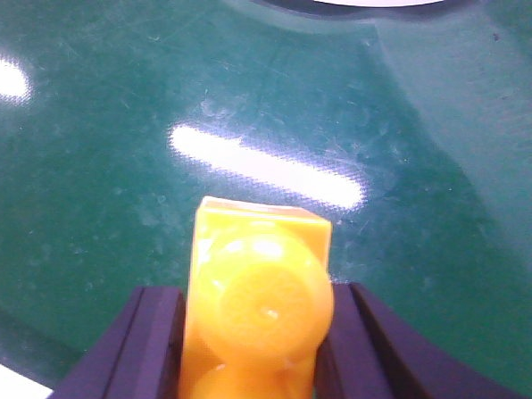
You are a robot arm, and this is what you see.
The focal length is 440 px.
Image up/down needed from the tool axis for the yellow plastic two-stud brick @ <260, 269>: Up.
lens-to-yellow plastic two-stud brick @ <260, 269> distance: 9 cm.
